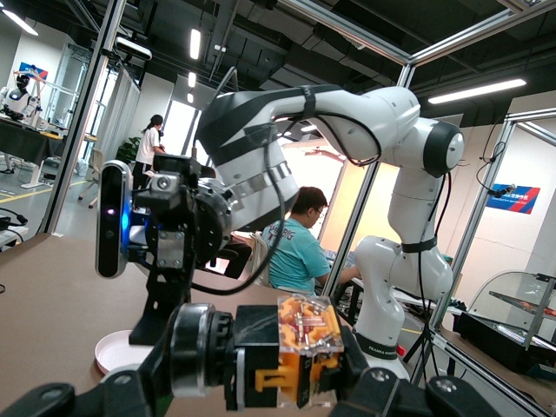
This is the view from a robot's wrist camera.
What's the camera's distance to pixel column 514, row 118 in centimeters? Roughly is fine.
About 168 centimeters

Give an estimate of the distance between pixel column 69, row 271 and the switch at column 300, row 348. Report lengths in centimeters. Roughly is fine.
About 109 centimeters

Can you tell how far the switch at column 300, row 348 is from the camera in centimeters? Roughly is fine.
About 12 centimeters

What's the length of the vector from pixel column 514, row 118 to pixel column 123, row 334 in centimeters? Roughly is fine.
About 194 centimeters

Find the distance between pixel column 412, row 221 and the camera. Report lengths in centimeters. Roughly is fine.
About 71 centimeters

distance from camera to pixel column 460, row 381 in centimeters? Roughly is fine.
About 10 centimeters

